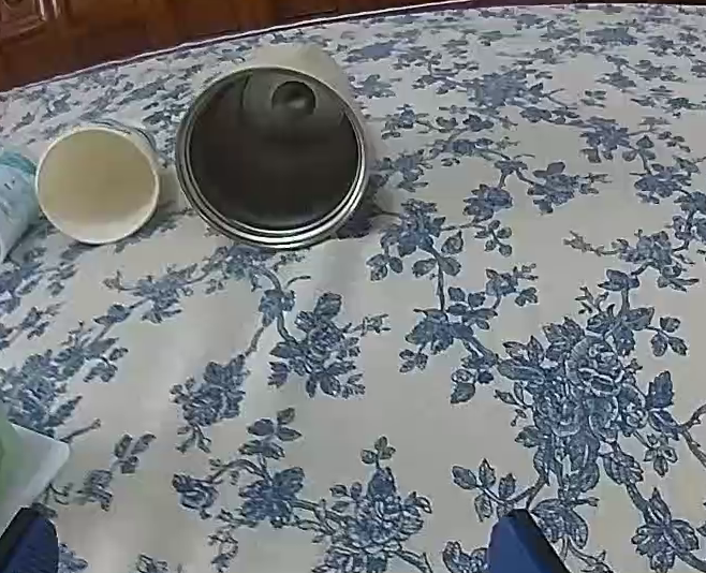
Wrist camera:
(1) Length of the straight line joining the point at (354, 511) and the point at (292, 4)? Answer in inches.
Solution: 51.0 inches
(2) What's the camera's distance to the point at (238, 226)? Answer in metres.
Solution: 0.324 metres
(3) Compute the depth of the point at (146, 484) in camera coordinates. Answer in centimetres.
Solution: 21.0 centimetres
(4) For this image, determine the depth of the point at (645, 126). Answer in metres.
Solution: 0.384 metres
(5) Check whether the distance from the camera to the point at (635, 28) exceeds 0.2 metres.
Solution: yes
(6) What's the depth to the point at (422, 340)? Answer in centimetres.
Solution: 25.2 centimetres
